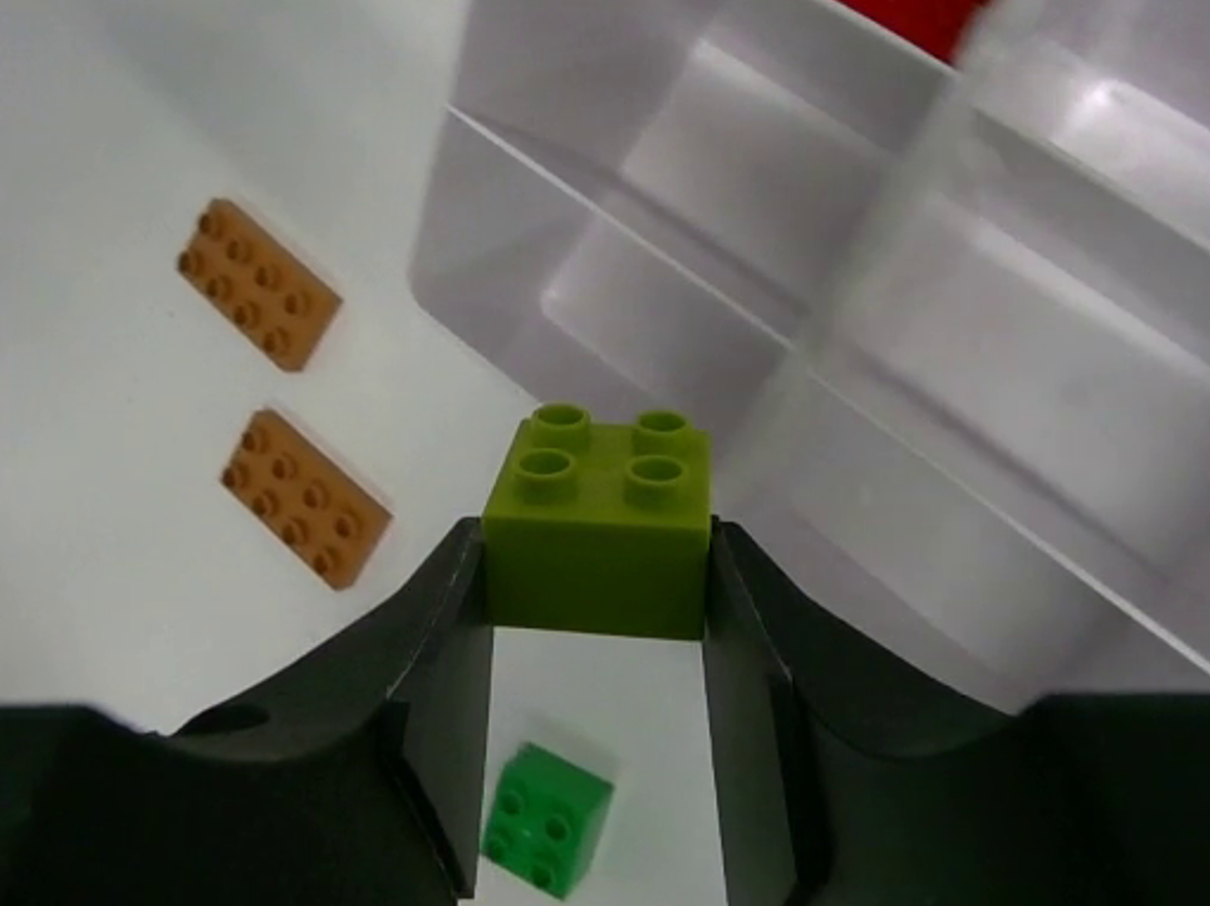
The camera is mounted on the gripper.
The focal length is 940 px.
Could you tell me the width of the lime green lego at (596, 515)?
Roughly 3.2 cm.
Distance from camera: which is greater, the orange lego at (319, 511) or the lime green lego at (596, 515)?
The orange lego.
